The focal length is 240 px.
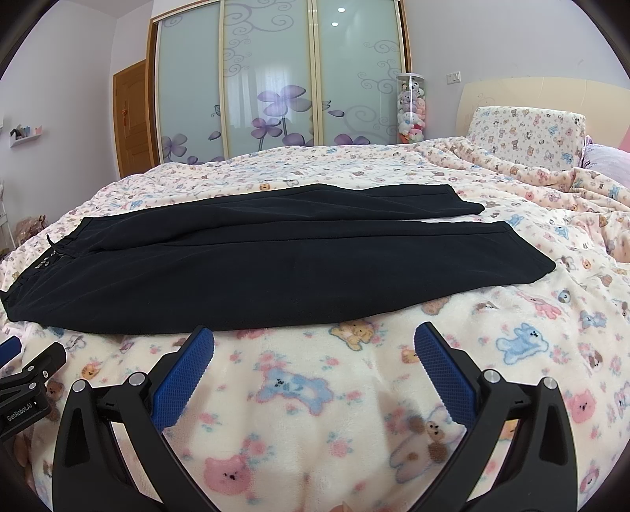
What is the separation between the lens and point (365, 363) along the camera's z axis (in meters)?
0.139

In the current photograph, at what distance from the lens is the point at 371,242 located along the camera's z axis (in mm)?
280

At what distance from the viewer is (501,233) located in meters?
0.288

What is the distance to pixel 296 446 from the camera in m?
0.090

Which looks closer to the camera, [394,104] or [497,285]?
[497,285]

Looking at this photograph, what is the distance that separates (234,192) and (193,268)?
0.341 m

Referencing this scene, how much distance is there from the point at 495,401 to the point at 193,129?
100.36 inches

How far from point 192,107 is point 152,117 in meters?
0.467

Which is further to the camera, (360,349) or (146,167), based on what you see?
(146,167)

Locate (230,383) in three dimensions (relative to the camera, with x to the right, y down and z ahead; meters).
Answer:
(-0.051, 0.077, 0.127)

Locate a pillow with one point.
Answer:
[523,133]

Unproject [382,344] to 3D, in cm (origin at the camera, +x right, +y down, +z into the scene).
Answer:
(4.6, 6.0, 15.2)

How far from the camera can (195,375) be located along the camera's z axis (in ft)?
0.286

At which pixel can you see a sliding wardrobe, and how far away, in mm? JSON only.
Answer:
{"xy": [275, 79], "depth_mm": 1754}

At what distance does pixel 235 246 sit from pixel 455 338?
0.807ft

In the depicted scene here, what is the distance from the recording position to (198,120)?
186.1 cm

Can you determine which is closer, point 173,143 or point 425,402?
point 425,402

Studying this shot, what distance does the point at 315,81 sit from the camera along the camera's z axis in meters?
1.787

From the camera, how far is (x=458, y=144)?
0.913m
